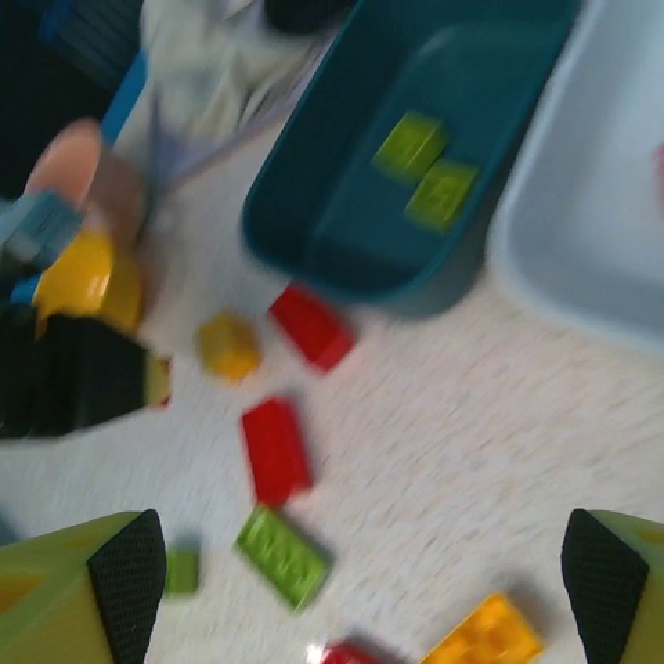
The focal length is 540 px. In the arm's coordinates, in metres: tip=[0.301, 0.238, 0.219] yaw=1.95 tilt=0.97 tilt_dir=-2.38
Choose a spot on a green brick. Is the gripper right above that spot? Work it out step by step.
Green brick: pixel (292, 566)
Going straight down, the gripper lands at: (572, 560)
Error right in the image: about -0.158 m
Error up in the image: about 0.000 m
Image right, in the arm's axes = (cos(yaw), sin(yaw)) = (cos(1.95), sin(1.95)) = (-0.370, 0.929)
Image up, in the arm's axes = (-sin(yaw), cos(yaw)) = (-0.929, -0.370)
Move = error right * image right + error up * image up = -0.158 * (-0.370, 0.929) + 0.000 * (-0.929, -0.370) = (0.058, -0.147) m
Goal = tip + move = (0.301, 0.238) + (0.058, -0.147) = (0.359, 0.091) m
Distance to move = sqrt(0.058^2 + (-0.147)^2) = 0.158 m
Lined up (within 0.02 m)? 0.158 >= 0.02, so no
